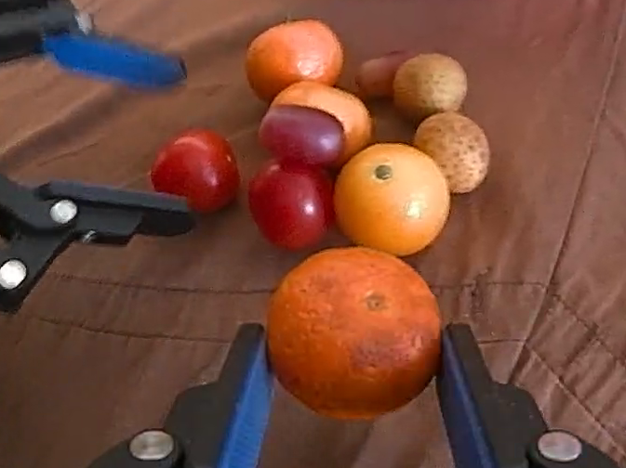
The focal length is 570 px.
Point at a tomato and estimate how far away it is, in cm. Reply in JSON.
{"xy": [291, 199], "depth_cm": 17.4}
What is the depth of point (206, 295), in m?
0.187
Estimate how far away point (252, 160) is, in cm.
21.9
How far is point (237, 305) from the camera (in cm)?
18.3
